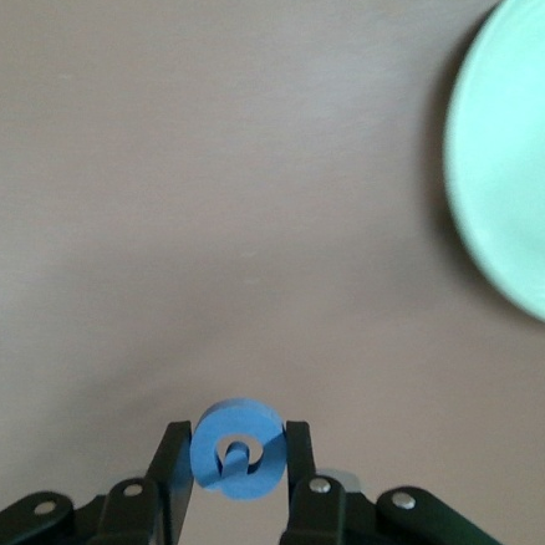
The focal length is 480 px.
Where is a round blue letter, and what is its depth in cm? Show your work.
Location: (237, 449)
Edges: (238, 398), (238, 499)
Size in the image = 499 - 398 = 101 px
True size: about 3.2 cm
Depth = focal length * true size / size in the image = 480 * 3.2 / 101 = 15.2 cm
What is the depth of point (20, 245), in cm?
25.3
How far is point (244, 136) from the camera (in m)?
0.251
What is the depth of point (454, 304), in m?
0.271
